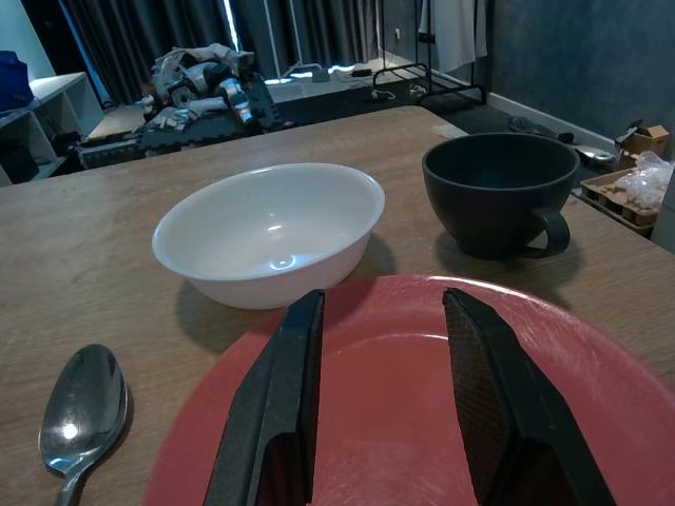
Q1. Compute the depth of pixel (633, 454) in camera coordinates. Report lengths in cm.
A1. 16.6

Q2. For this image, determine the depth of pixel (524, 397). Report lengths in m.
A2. 0.070

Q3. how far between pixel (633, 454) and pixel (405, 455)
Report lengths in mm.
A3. 88

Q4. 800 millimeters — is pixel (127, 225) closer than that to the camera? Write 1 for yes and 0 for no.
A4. 1

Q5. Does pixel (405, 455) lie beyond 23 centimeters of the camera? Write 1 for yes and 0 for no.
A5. 0

